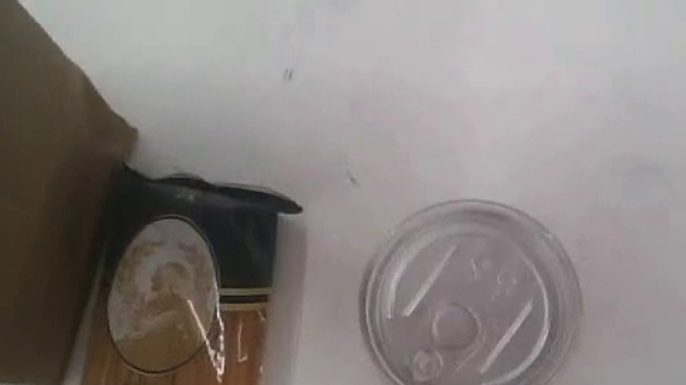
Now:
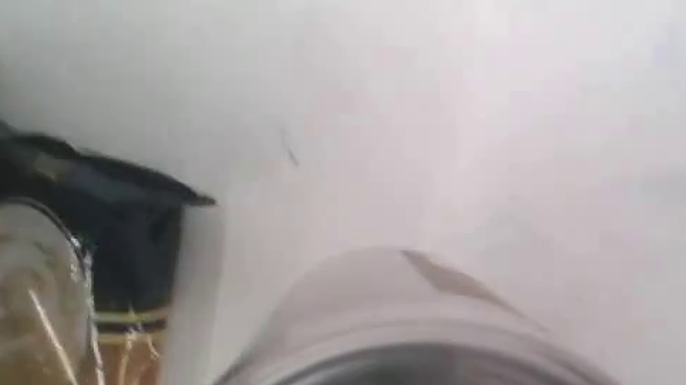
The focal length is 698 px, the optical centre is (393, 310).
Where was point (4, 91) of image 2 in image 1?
[151, 154]
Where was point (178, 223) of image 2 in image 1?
[275, 227]
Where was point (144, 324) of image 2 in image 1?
[255, 297]
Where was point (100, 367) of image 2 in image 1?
[222, 333]
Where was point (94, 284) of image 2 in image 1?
[219, 269]
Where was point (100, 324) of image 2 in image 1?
[224, 297]
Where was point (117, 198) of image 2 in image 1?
[234, 208]
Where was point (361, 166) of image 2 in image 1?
[405, 185]
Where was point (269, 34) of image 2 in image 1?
[333, 100]
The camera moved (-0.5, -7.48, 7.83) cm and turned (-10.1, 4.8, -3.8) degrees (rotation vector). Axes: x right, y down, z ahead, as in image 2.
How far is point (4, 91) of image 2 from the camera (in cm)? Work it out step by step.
Match in image 1: (151, 154)
Lens distortion: small
Corrected for the turn = (151, 154) rotated by (10.1, -4.8, 3.8) degrees = (82, -10)
Disparity in y = -10 - 91 = -101 px
Pixels from centre = -10 - 310 = -320 px
Depth = (focal length * move down - pixels from centre * move ahead) / disparity = (698 * (-7.48) - (-320) * 7.83) / (-101) = (-5221.04 - (-2505.6)) / (-101) = -2715.44 / (-101) = 26.9 cm
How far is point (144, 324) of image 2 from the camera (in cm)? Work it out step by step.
Match in image 1: (255, 297)
Lens distortion: small
Corrected for the turn = (255, 297) rotated by (10.1, -4.8, 3.8) degrees = (195, 159)
Disparity in y = 159 - 324 = -165 px
Pixels from centre = 159 - 310 = -151 px
Depth = (focal length * move down - pixels from centre * move ahead) / disparity = (698 * (-7.48) - (-151) * 7.83) / (-165) = (-5221.04 - (-1182.33)) / (-165) = -4038.71 / (-165) = 24.5 cm
